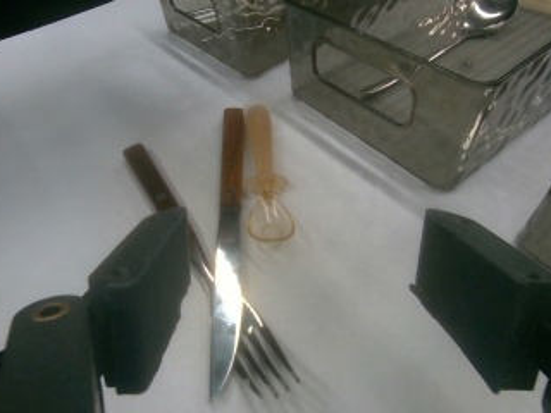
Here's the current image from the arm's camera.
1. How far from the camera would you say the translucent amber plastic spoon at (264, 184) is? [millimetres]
approx. 234 millimetres
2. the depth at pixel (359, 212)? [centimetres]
approx. 22.7 centimetres
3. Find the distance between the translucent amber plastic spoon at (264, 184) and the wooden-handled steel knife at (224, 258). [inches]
approx. 2.1 inches
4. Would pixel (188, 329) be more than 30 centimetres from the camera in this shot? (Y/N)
N
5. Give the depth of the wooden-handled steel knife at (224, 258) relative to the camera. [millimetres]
approx. 208 millimetres
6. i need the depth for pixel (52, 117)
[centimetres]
approx. 31.6 centimetres
